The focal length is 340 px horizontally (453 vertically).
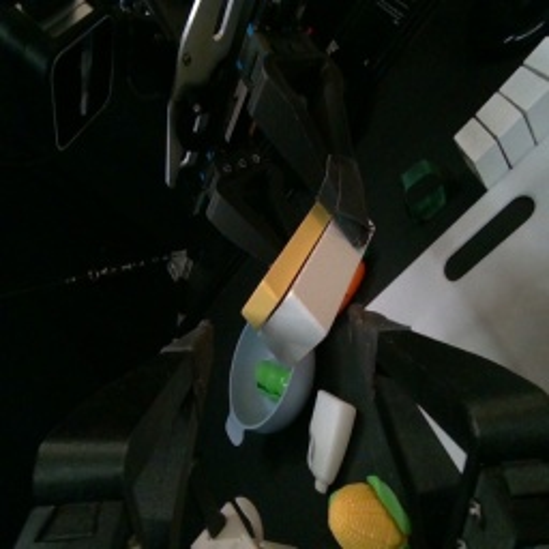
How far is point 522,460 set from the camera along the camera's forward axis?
7.2cm

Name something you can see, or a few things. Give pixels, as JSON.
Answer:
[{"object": "sushi", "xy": [314, 286]}]

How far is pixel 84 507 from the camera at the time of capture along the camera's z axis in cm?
6.9

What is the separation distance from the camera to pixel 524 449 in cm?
7.2
